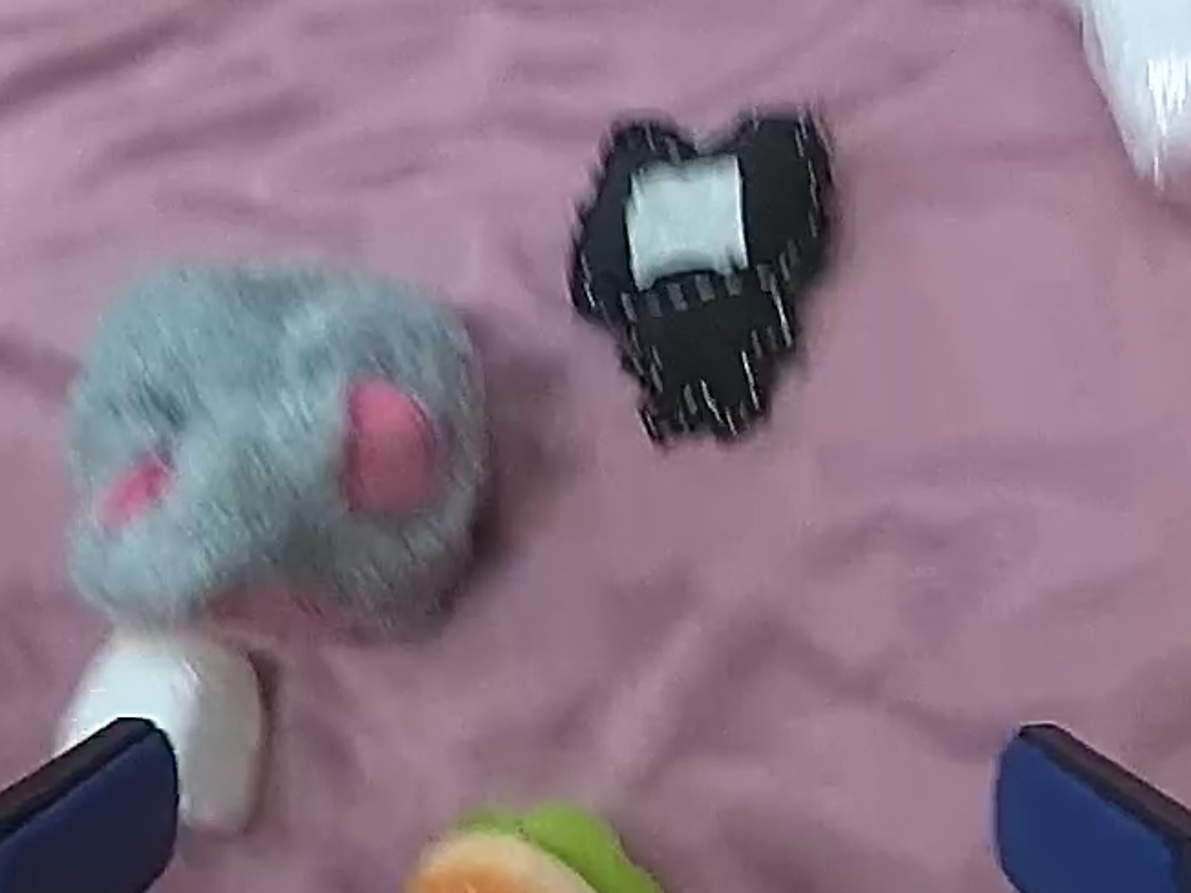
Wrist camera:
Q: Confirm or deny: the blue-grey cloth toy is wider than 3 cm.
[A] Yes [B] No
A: [A]
